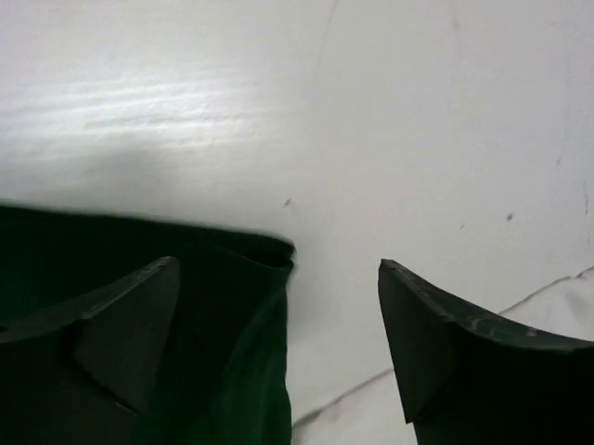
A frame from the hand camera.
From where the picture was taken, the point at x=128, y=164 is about 19 centimetres away.
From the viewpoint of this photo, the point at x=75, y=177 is 18 centimetres away.
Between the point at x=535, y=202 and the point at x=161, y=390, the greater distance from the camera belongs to the point at x=535, y=202.
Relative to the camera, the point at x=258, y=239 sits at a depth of 22 centimetres.
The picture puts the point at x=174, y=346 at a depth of 21 centimetres.
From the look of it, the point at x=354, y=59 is 23 centimetres from the camera.
